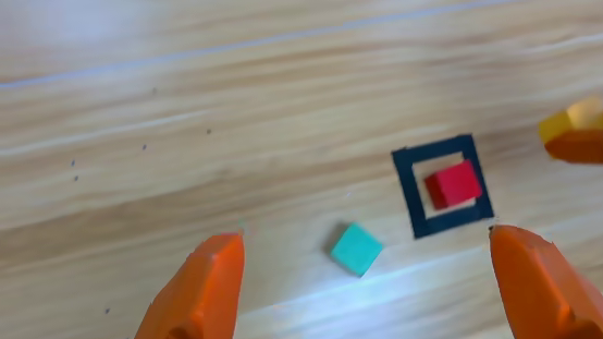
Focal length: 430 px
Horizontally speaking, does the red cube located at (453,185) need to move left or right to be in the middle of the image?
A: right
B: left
B: left
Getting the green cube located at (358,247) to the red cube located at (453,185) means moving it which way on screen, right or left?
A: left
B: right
B: right
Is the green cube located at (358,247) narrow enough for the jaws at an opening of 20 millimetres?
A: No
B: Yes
A: No
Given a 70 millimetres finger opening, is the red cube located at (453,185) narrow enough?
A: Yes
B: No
A: Yes
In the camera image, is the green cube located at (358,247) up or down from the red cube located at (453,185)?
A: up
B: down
B: down
